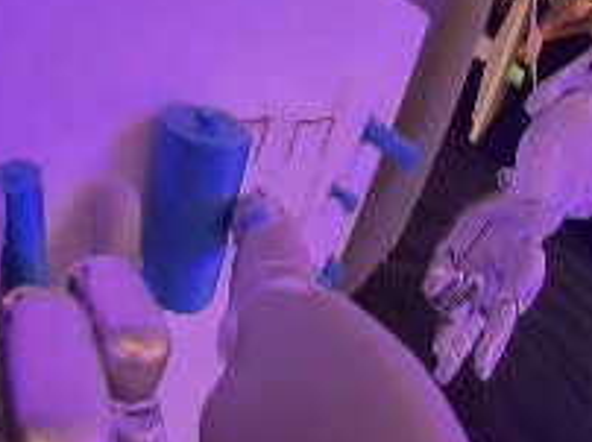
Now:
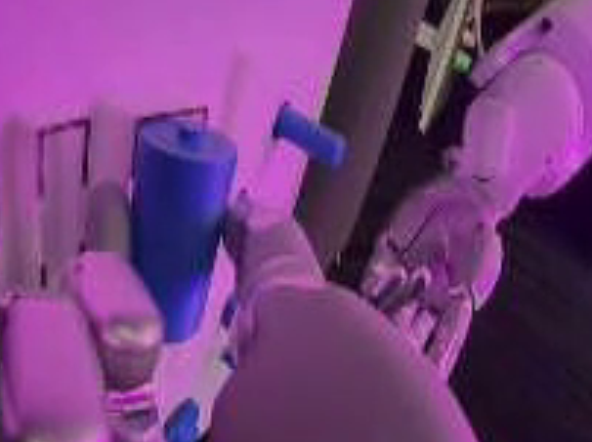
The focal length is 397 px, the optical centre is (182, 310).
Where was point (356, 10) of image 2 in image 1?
[428, 38]
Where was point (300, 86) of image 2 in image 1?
[379, 98]
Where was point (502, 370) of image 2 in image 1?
[540, 386]
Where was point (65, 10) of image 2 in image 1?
[248, 31]
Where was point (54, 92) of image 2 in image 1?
[233, 90]
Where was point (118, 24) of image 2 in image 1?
[276, 45]
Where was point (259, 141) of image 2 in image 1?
[349, 143]
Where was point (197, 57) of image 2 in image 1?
[318, 73]
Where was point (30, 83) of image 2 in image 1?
[221, 81]
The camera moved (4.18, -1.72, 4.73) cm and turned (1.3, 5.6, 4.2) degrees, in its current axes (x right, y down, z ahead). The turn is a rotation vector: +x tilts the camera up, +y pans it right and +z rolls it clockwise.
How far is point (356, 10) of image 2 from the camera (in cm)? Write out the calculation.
In image 1: (428, 38)
Lens distortion: too large to triangulate
Depth ≈ 28.6 cm
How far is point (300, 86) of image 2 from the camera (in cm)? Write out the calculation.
In image 1: (379, 98)
Lens distortion: too large to triangulate
Depth ≈ 25.7 cm
